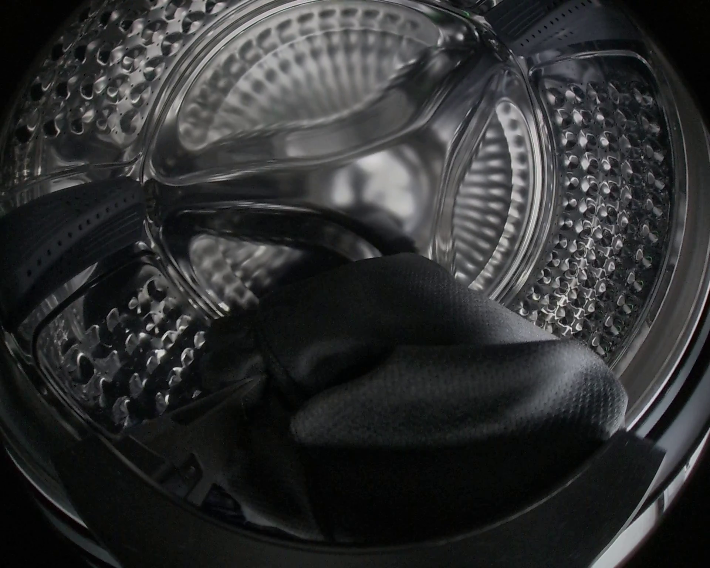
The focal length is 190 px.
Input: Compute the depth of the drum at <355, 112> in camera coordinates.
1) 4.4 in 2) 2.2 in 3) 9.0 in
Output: 1)
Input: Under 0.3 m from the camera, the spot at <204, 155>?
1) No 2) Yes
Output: 2)
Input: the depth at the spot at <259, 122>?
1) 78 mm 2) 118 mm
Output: 2)
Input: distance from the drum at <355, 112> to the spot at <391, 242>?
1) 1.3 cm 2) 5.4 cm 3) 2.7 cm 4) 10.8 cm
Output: 4)
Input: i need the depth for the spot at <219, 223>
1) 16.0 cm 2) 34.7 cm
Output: 1)
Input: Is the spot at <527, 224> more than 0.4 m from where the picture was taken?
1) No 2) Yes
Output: 1)
